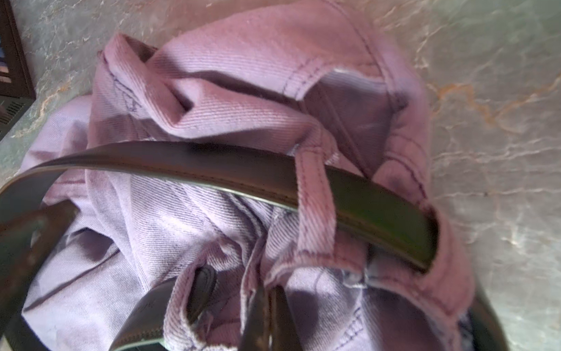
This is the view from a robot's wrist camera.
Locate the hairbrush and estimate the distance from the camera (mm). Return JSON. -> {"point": null, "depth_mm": null}
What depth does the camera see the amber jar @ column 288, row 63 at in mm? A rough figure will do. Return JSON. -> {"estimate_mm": null}
Locate the soft trousers with one point. Return JSON. -> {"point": [229, 110]}
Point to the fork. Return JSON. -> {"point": null}
